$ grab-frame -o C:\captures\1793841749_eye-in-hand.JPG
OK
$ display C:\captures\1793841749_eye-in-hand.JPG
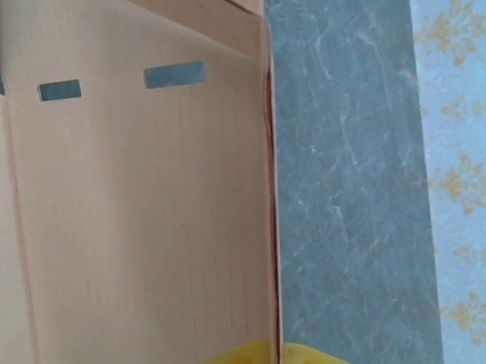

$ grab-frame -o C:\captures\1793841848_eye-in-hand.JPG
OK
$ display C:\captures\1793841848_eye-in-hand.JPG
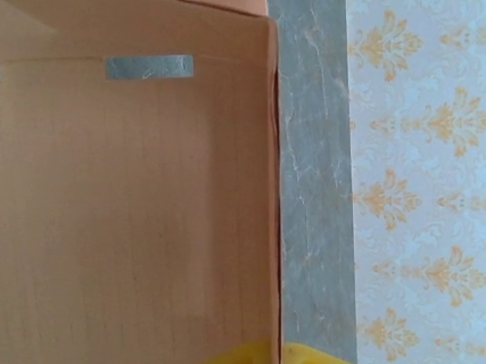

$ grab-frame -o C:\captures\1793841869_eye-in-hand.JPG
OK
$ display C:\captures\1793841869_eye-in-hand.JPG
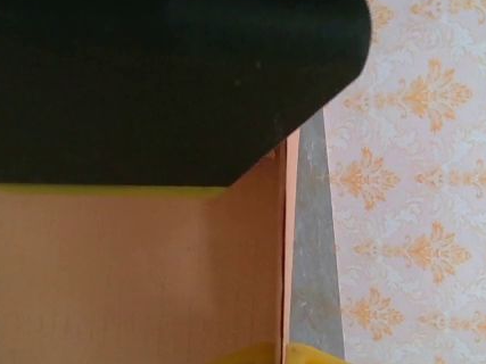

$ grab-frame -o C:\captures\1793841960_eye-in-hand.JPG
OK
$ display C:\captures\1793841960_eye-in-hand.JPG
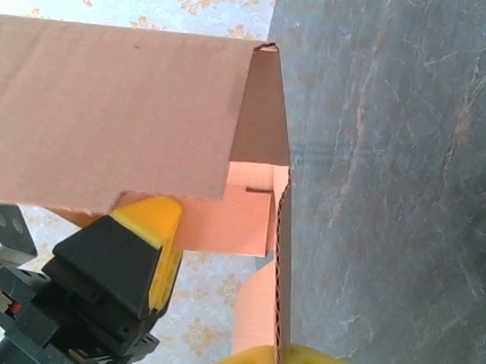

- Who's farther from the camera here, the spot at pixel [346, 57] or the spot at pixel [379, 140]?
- the spot at pixel [346, 57]
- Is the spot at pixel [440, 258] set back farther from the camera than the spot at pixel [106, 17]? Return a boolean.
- false
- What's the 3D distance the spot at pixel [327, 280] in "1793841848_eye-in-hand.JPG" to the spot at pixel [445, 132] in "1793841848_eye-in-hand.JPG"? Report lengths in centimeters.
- 16.7 centimeters
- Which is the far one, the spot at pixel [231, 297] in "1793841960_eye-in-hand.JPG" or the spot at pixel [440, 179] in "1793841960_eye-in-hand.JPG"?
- the spot at pixel [231, 297] in "1793841960_eye-in-hand.JPG"
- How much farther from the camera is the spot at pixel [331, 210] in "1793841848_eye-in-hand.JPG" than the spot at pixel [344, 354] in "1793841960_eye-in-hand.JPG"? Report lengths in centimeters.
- 5.4 centimeters
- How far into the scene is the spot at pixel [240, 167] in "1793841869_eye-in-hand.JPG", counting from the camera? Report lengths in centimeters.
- 6.8 centimeters
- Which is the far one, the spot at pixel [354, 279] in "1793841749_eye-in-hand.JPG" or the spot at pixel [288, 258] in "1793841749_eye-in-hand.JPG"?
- the spot at pixel [354, 279] in "1793841749_eye-in-hand.JPG"
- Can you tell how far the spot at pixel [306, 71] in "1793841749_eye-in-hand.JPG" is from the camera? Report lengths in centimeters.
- 30.1 centimeters
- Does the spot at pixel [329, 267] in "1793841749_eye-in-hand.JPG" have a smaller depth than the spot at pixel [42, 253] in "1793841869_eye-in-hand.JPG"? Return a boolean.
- false
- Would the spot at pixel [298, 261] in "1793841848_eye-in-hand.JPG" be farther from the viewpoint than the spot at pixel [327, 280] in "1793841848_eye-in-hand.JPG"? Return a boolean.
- false
